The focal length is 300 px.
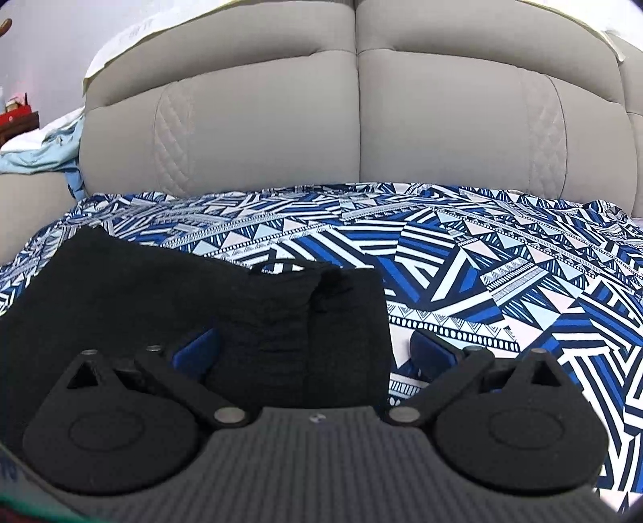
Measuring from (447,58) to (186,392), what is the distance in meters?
0.561

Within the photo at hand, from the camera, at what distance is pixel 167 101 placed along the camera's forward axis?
46.0 centimetres

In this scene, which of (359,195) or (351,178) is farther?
(351,178)

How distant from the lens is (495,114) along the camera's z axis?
0.385 metres

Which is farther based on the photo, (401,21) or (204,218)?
(401,21)

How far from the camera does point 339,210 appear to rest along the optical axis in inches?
13.12

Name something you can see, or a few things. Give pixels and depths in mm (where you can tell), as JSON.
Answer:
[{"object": "pants", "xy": [161, 306]}, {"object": "sheet", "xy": [502, 274], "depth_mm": 202}, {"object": "wooden shelf", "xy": [24, 125]}, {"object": "beige padded headboard", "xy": [354, 121], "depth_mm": 449}]

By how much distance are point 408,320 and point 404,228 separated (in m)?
0.126

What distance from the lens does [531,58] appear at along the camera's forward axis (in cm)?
35.2

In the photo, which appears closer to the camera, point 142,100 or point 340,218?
point 340,218

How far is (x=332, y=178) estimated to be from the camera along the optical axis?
0.478 m

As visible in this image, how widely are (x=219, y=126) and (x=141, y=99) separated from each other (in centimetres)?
22.8

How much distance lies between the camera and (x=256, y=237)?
0.278m

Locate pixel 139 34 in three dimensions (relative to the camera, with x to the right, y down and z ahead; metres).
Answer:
(-0.403, -0.499, 0.446)

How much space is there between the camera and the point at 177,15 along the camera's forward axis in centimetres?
42.4

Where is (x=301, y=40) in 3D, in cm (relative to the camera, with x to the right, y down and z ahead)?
(-3.0, -38.2, 43.3)

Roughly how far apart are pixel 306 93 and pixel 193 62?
248 millimetres

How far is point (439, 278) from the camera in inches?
8.13
